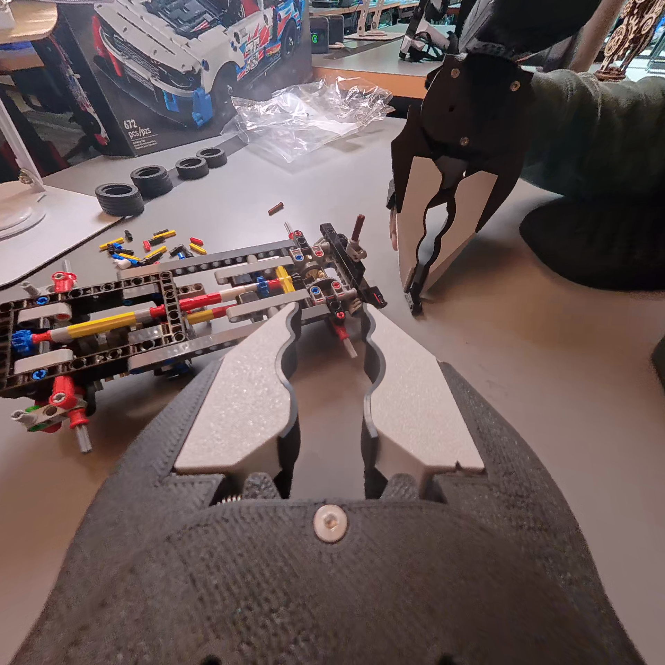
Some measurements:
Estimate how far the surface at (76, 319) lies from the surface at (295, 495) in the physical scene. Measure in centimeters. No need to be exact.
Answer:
~17 cm.
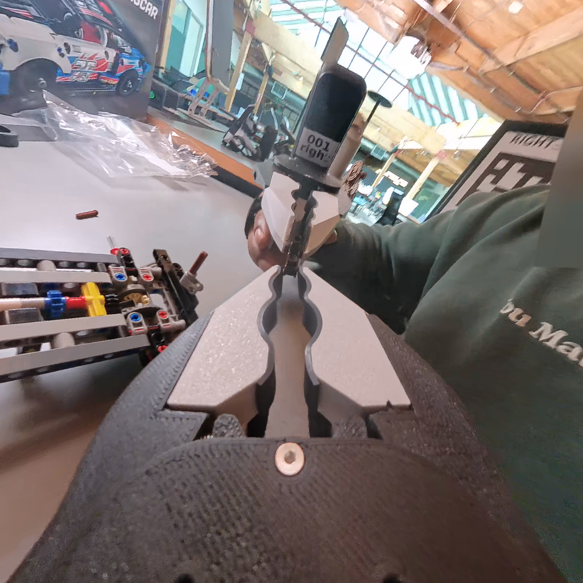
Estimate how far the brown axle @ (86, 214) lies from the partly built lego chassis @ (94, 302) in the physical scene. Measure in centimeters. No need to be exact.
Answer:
~19 cm.
